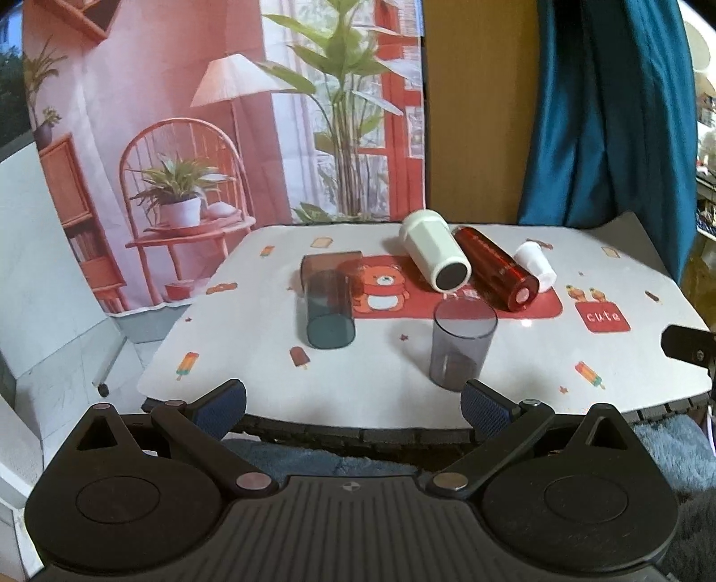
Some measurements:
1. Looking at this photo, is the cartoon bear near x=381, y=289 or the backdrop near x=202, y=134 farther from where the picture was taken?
The backdrop is deeper.
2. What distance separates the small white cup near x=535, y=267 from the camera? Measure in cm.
47.8 cm or so.
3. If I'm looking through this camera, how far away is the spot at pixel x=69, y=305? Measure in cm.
Maybe 118.9 cm.
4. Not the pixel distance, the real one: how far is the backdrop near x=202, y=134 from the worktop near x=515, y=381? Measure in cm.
That's roughly 90.3 cm.
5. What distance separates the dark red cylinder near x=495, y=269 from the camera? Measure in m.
Depth: 0.476 m.
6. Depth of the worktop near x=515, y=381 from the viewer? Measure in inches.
14.5 in, roughly.
